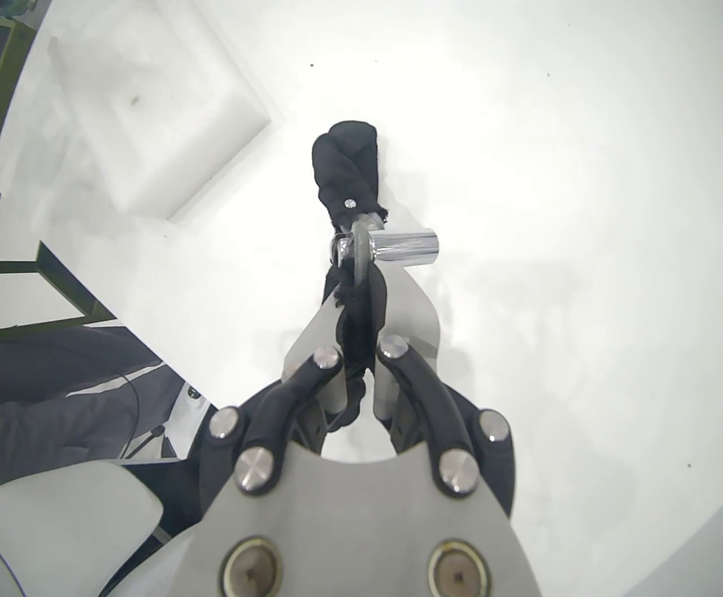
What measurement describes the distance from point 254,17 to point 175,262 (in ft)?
0.848

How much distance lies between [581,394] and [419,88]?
11.04 inches

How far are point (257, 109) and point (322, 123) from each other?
58 mm

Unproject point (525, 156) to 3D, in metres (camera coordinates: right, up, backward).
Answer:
(0.126, 0.100, -0.202)

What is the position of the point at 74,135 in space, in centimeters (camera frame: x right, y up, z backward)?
(-36.3, 19.2, -30.8)

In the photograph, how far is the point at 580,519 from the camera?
0.207 metres

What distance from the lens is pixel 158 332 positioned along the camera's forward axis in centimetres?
29.8

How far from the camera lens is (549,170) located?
19.9 cm

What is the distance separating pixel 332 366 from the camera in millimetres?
83

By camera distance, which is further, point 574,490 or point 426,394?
point 574,490

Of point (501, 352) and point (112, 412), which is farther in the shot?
point (112, 412)

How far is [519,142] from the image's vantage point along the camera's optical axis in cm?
20.3

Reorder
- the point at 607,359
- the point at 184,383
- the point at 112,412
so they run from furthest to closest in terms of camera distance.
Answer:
the point at 184,383, the point at 112,412, the point at 607,359

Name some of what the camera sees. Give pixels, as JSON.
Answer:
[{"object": "black-sleeved chain lock", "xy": [345, 164]}]

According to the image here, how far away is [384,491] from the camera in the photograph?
0.180ft

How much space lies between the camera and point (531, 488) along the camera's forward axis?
216mm

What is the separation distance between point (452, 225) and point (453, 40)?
0.149 m

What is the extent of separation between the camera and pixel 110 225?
30.3 centimetres
